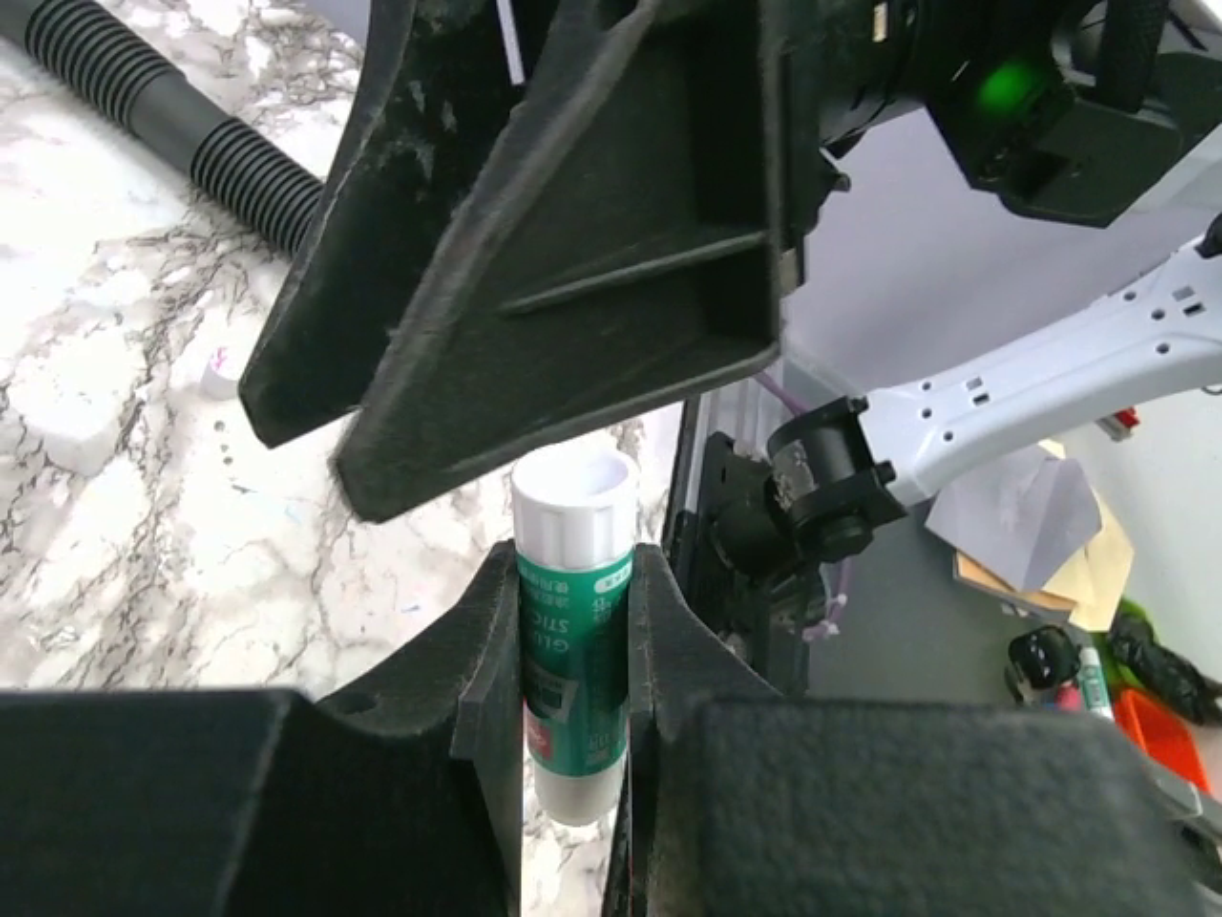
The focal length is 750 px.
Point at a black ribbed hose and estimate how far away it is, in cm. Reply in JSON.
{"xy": [69, 37], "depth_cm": 39.4}
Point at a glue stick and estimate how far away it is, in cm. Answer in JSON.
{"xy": [575, 488], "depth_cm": 11.4}
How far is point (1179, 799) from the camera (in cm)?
75.4
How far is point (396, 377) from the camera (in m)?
0.11
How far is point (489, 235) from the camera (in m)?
0.11
